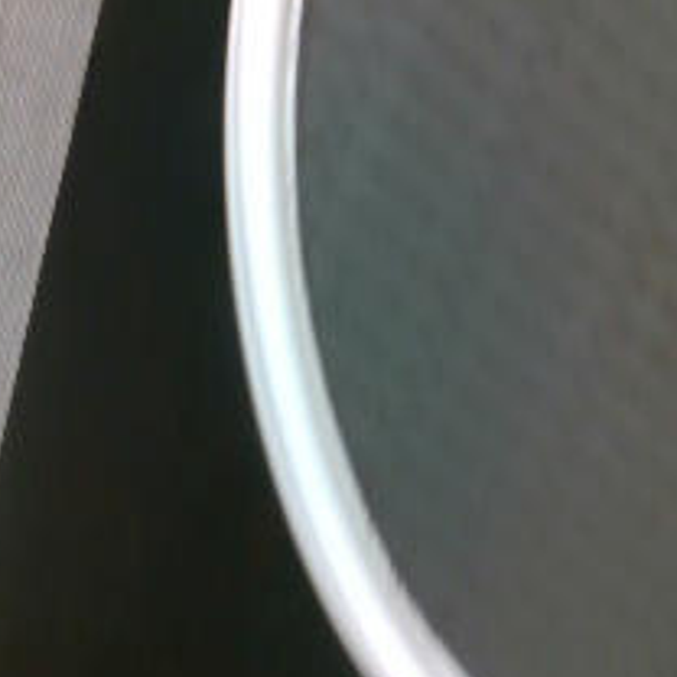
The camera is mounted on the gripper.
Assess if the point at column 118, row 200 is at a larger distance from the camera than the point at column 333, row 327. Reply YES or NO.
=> YES
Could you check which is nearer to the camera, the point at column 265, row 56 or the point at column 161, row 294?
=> The point at column 265, row 56 sits closer.
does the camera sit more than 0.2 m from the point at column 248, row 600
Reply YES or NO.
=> YES
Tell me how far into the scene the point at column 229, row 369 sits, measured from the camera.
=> Roughly 0.386 m.
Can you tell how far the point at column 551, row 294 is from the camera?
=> Looks like 0.231 m.
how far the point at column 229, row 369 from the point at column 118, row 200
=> I get 0.074 m.
